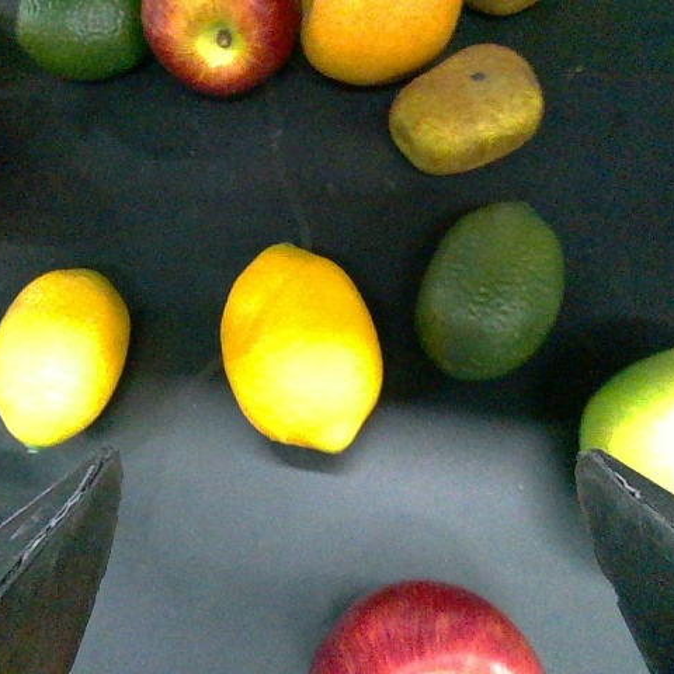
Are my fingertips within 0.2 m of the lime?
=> yes
